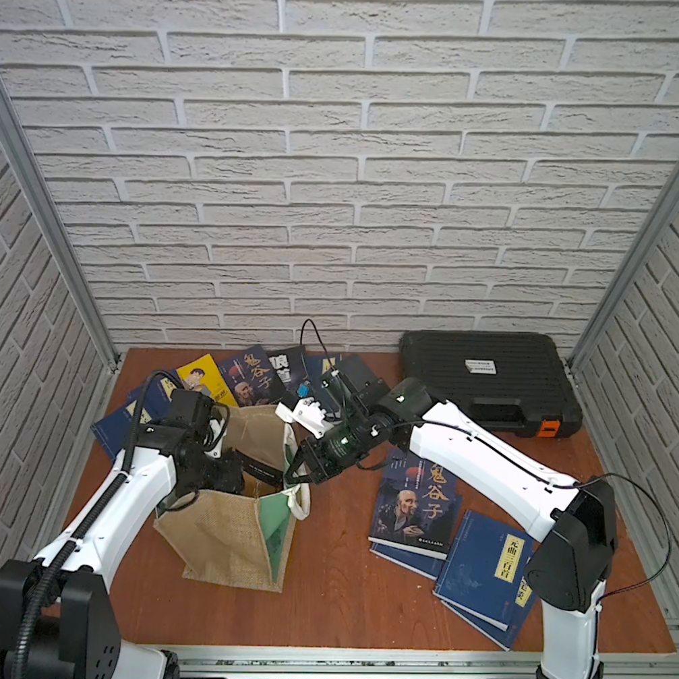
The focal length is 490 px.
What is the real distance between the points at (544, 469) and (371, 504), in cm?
49.4
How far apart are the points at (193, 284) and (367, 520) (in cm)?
64.9
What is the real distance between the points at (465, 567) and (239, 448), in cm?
47.5
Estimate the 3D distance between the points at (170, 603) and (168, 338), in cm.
65.0
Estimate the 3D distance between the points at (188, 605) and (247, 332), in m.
0.65
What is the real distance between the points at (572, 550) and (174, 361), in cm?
100.9
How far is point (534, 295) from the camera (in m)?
1.13
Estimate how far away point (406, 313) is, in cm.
117.1
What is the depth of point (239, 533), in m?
0.77
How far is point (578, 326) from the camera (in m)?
1.19
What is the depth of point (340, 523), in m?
0.95
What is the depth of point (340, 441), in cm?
68.1
